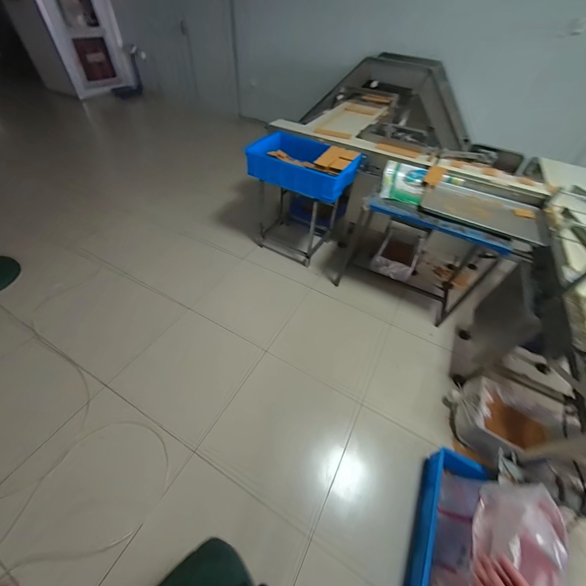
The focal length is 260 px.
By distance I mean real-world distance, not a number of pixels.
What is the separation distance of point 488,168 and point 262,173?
1.344m

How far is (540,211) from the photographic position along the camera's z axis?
133.7 cm

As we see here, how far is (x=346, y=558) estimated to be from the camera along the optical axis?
3.201 feet

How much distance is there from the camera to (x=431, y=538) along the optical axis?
3.016ft

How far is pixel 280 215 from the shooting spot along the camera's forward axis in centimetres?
238.0

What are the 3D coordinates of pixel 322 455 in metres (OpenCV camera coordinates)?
(0.137, 0.754, 1.214)

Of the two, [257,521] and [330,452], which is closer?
[257,521]

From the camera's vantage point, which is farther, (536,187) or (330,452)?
(536,187)

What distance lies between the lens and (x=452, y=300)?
161.7 centimetres

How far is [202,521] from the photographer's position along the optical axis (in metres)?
1.071

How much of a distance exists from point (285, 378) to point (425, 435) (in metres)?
0.742

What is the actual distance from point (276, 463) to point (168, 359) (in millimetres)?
848

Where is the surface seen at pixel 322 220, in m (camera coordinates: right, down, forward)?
(0.231, -0.571, 2.072)

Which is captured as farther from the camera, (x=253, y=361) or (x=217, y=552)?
(x=253, y=361)

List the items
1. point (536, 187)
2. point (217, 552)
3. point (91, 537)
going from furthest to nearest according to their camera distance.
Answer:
point (536, 187), point (91, 537), point (217, 552)

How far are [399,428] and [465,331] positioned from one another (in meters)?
0.771

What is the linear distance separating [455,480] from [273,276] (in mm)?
1594

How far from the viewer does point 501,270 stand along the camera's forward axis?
1347 mm

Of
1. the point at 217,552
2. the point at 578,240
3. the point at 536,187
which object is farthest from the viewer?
the point at 536,187

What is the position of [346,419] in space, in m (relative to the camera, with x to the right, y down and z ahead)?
(0.270, 0.635, 1.318)

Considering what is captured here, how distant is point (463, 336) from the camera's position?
1.619 meters

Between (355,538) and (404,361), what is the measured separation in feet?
2.619

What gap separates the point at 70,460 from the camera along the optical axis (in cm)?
121.0
